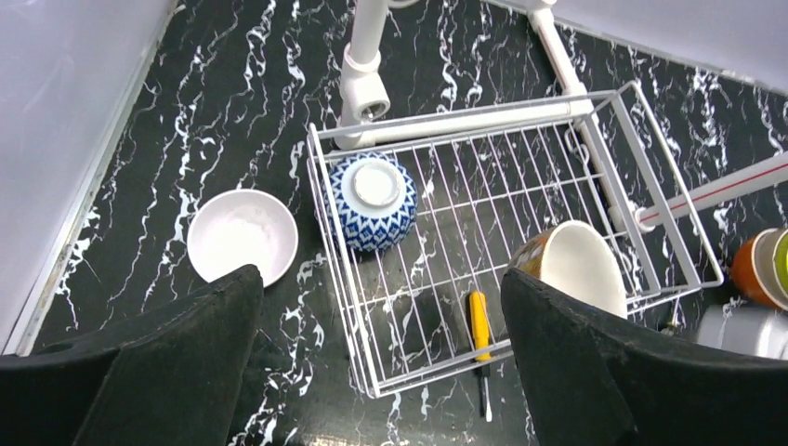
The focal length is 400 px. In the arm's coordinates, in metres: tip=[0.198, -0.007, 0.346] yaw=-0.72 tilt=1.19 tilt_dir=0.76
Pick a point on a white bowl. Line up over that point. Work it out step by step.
White bowl: pixel (242, 229)
Where the gripper would land: (320, 328)
Offset right in the image ≈ -0.096 m
Offset up in the image ≈ 0.106 m
Image right, in the arm's axes = (cos(yaw), sin(yaw)) = (cos(-0.72), sin(-0.72)) = (0.752, -0.659)
Image up, in the arm's axes = (-sin(yaw), cos(yaw)) = (0.659, 0.752)
Move = offset right * image right + offset up * image up = -0.096 * (0.752, -0.659) + 0.106 * (0.659, 0.752) = (-0.002, 0.143) m
New position = tip + move = (0.198, -0.007) + (-0.002, 0.143) = (0.196, 0.136) m
Distance to move = sqrt((-0.002)^2 + 0.143^2) = 0.143 m
Lined up already (within 0.02 m)? 0.143 >= 0.02, so no
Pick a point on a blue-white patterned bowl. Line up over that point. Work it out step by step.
Blue-white patterned bowl: pixel (373, 186)
Where the gripper would land: (320, 328)
Offset right in the image ≈ 0.039 m
Offset up in the image ≈ 0.136 m
Image right, in the arm's axes = (cos(yaw), sin(yaw)) = (cos(-0.72), sin(-0.72)) = (0.752, -0.659)
Image up, in the arm's axes = (-sin(yaw), cos(yaw)) = (0.659, 0.752)
Move = offset right * image right + offset up * image up = 0.039 * (0.752, -0.659) + 0.136 * (0.659, 0.752) = (0.119, 0.077) m
New position = tip + move = (0.198, -0.007) + (0.119, 0.077) = (0.317, 0.070) m
Distance to move = sqrt(0.119^2 + 0.077^2) = 0.142 m
Lined up already (within 0.02 m)? 0.142 >= 0.02, so no
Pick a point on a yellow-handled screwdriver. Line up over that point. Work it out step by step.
Yellow-handled screwdriver: pixel (479, 327)
Where the gripper would land: (320, 328)
Offset right in the image ≈ 0.188 m
Offset up in the image ≈ 0.003 m
Image right, in the arm's axes = (cos(yaw), sin(yaw)) = (cos(-0.72), sin(-0.72)) = (0.752, -0.659)
Image up, in the arm's axes = (-sin(yaw), cos(yaw)) = (0.659, 0.752)
Move = offset right * image right + offset up * image up = 0.188 * (0.752, -0.659) + 0.003 * (0.659, 0.752) = (0.143, -0.122) m
New position = tip + move = (0.198, -0.007) + (0.143, -0.122) = (0.341, -0.129) m
Distance to move = sqrt(0.143^2 + (-0.122)^2) = 0.188 m
Lined up already (within 0.02 m)? 0.188 >= 0.02, so no
